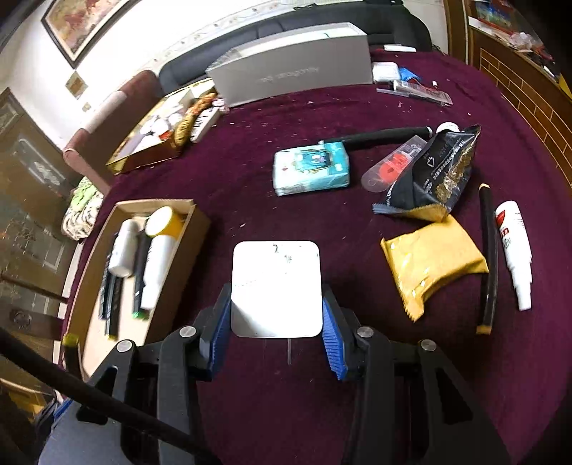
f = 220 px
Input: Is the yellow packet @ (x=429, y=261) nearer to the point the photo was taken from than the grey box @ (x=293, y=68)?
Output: Yes
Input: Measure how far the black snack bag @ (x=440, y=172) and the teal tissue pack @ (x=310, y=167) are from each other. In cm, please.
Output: The distance is about 12.7 cm.
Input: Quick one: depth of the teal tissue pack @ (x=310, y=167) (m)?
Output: Roughly 0.217 m from the viewpoint.
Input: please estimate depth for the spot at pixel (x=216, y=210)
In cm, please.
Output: It's 25.9 cm away.
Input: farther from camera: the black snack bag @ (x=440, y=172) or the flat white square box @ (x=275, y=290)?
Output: I'd go with the black snack bag.
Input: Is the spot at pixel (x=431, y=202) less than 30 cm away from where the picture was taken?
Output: Yes
